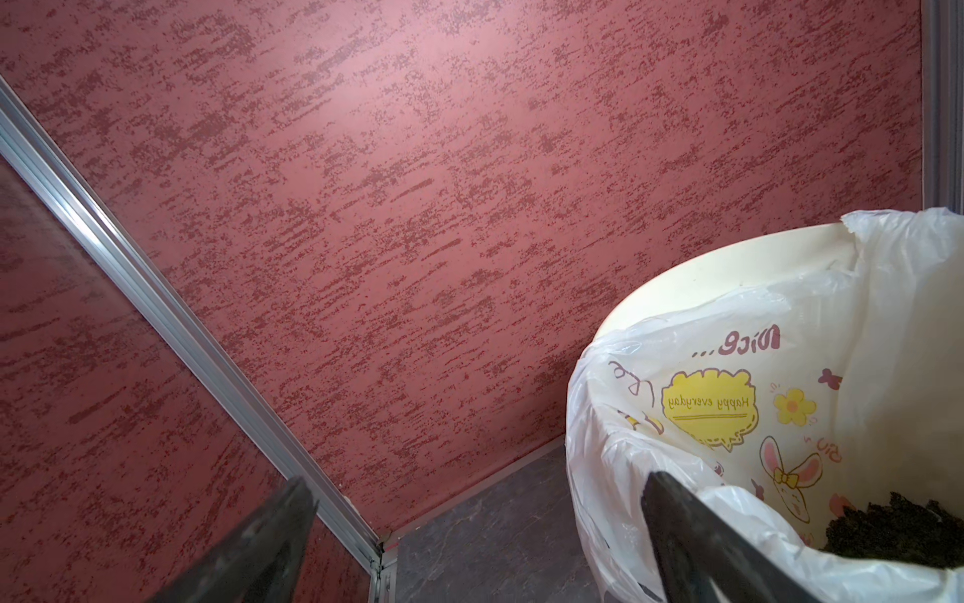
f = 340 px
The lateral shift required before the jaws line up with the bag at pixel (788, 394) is 0.29 metres right.
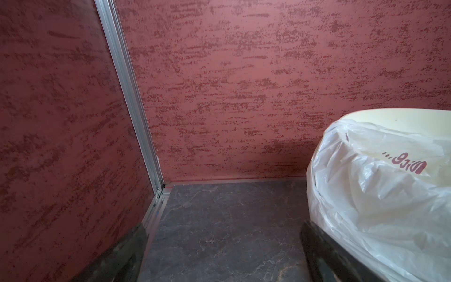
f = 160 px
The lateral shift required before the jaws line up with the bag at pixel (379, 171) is 0.13 metres right.
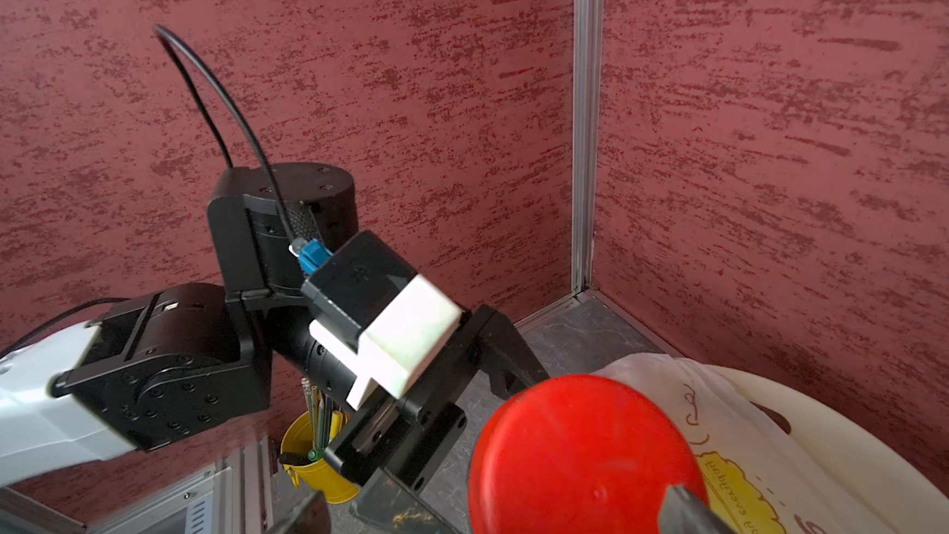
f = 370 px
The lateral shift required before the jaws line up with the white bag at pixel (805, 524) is 0.23 metres right.
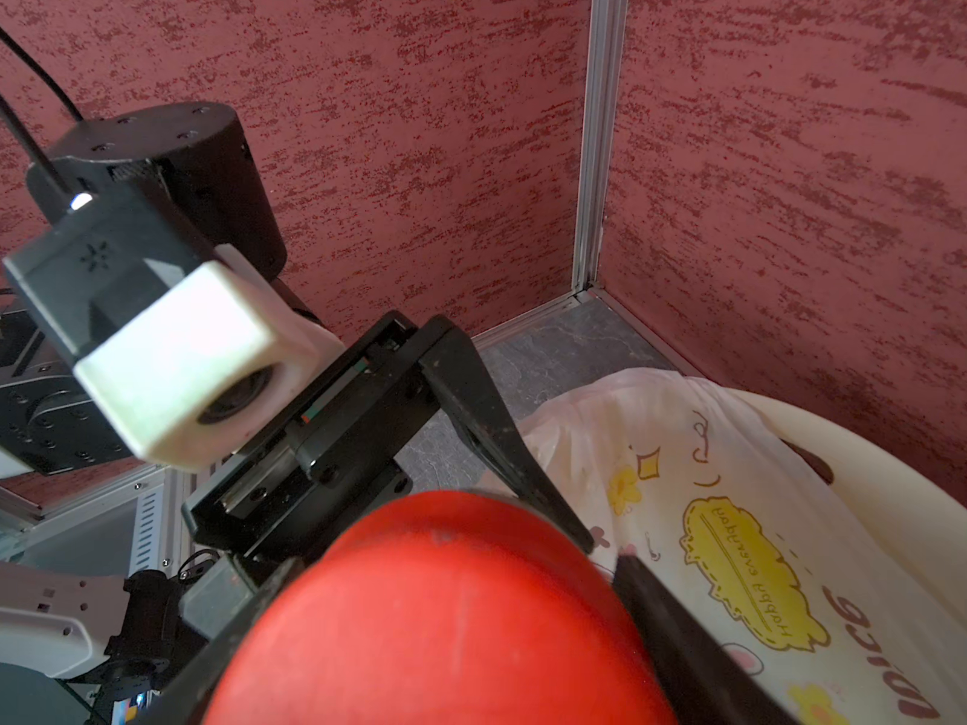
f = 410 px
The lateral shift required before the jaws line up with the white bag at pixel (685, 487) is 0.16 metres right.
